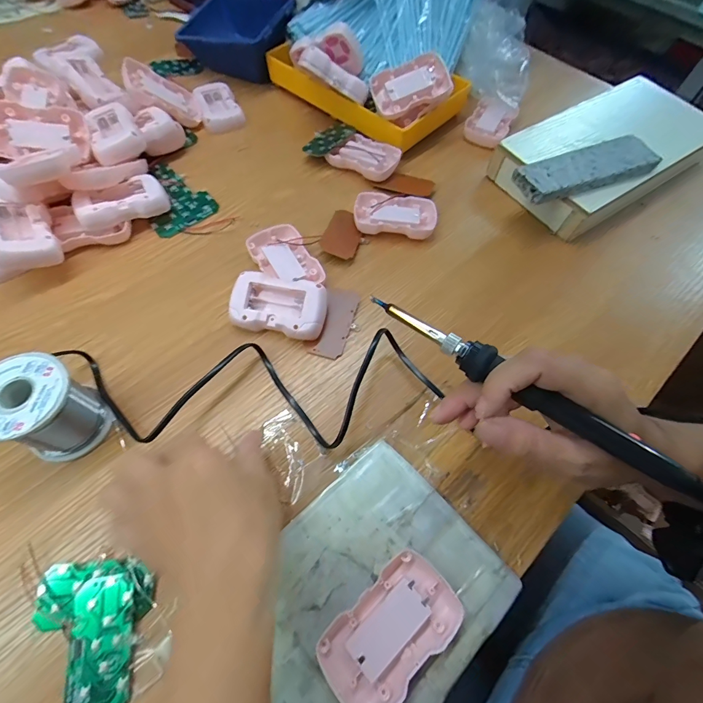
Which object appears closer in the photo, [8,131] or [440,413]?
[440,413]

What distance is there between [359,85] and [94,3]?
0.525 metres

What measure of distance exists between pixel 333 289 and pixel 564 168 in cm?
27.2

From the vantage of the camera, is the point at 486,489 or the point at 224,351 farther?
the point at 224,351

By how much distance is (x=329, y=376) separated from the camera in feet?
1.101

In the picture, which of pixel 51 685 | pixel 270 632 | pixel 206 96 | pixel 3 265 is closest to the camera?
pixel 270 632

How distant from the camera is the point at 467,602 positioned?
10.02 inches

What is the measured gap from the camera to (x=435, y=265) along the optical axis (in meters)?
0.422

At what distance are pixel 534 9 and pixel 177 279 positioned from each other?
1324mm

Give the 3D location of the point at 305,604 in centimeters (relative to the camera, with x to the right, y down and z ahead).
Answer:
(-3.1, 16.9, 25.1)

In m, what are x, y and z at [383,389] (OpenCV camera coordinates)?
(0.029, 0.035, 0.339)

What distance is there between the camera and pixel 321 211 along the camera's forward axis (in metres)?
0.430

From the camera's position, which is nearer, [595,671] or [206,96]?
[595,671]

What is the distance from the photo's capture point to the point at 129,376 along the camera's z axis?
0.329 metres

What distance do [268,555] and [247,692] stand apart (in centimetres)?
5.0

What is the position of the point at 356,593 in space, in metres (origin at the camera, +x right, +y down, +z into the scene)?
(0.004, 0.163, 0.254)

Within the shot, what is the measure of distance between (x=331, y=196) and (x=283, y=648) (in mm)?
425

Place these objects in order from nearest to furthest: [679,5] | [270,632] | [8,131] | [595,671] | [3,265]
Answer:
[270,632], [595,671], [3,265], [8,131], [679,5]

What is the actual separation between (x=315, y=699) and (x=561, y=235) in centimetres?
47.3

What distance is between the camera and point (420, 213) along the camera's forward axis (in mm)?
419

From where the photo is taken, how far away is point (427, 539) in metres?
0.272

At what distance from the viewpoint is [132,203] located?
1.246ft

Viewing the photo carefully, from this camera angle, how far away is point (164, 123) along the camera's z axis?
43.1 centimetres
